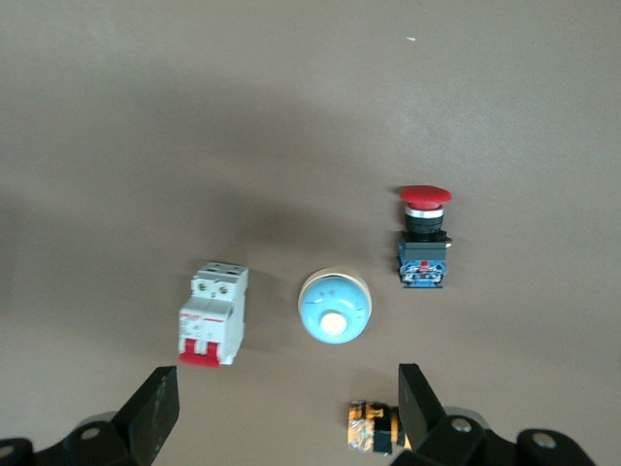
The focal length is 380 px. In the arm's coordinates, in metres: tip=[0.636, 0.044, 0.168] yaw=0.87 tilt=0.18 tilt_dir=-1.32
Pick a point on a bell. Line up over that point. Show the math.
Bell: pixel (334, 306)
Going straight down, the gripper lands at: (319, 250)
Offset right in the image: about 0.015 m
Offset up in the image: about -0.035 m
Image right, in the arm's axes = (cos(yaw), sin(yaw)) = (cos(0.87), sin(0.87)) = (0.645, 0.764)
Image up, in the arm's axes = (-sin(yaw), cos(yaw)) = (-0.764, 0.645)
Move = offset right * image right + offset up * image up = 0.015 * (0.645, 0.764) + (-0.035) * (-0.764, 0.645) = (0.036, -0.011) m
Target = tip + move = (0.636, 0.044) + (0.036, -0.011) = (0.672, 0.033) m
Length of the move = sqrt(0.036^2 + (-0.011)^2) = 0.038 m
Lined up before moving (within 0.02 m)? 0.038 >= 0.02, so no
